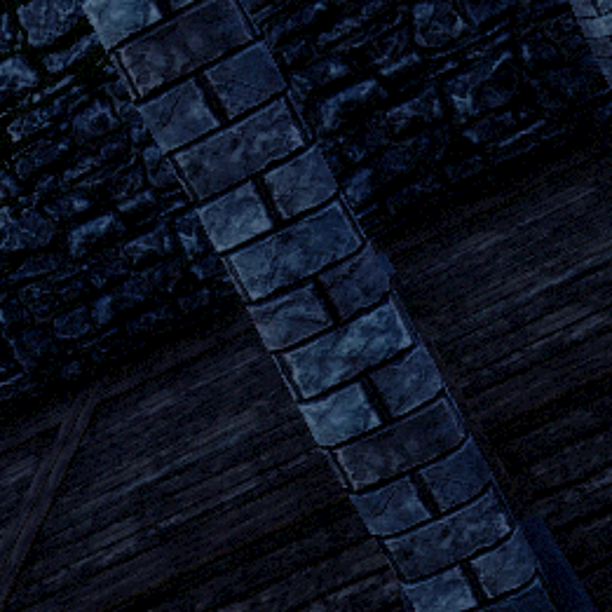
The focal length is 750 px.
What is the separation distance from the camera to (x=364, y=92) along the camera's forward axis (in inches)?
277

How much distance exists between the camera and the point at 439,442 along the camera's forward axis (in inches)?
85.8

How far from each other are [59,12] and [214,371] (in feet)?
12.9

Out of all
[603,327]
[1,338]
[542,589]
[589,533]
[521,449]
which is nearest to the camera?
[542,589]

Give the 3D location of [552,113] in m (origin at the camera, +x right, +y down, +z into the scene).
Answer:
(2.31, -1.84, 7.10)

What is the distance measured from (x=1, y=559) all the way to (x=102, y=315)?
3047mm

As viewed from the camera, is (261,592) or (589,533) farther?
(261,592)

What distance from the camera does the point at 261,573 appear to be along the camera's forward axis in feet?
12.8

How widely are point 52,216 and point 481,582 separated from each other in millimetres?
6457

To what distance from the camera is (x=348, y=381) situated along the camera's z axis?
2.11 metres

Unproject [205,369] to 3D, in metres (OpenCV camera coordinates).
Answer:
(-0.90, 0.51, 6.68)

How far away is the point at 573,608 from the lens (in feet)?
7.94

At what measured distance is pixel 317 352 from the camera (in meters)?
2.08

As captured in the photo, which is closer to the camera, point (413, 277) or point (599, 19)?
point (599, 19)

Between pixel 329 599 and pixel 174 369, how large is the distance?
12.5 feet

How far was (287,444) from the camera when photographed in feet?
16.0

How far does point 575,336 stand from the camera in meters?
4.38

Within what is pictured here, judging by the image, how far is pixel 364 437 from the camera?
2.16m

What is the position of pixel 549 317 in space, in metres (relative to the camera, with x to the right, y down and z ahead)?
(1.42, 0.03, 4.68)

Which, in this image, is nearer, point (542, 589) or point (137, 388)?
point (542, 589)

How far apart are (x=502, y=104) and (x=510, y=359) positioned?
3.42 meters

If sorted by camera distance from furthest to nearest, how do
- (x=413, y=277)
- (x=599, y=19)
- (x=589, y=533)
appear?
(x=413, y=277) → (x=599, y=19) → (x=589, y=533)

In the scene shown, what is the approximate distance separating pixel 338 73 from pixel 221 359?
2895 millimetres
